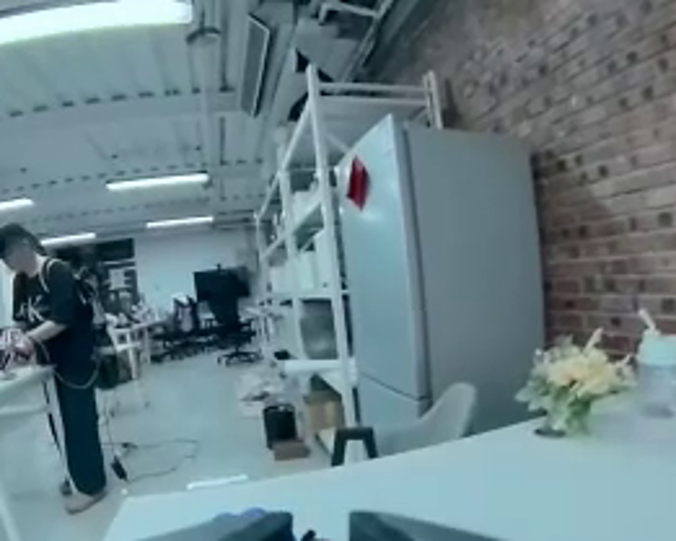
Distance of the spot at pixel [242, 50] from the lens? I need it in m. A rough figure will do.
Roughly 2.87 m from the viewpoint.
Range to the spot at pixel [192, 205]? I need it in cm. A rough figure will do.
It's roughly 440 cm from the lens.
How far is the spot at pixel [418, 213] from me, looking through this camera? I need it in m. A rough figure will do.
About 1.14 m from the camera.
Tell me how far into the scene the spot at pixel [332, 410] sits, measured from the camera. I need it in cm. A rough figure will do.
Roughly 218 cm from the viewpoint.
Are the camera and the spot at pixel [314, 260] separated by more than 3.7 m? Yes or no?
no
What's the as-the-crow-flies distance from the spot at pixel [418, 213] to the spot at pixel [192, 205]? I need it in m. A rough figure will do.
Looks like 3.83 m.
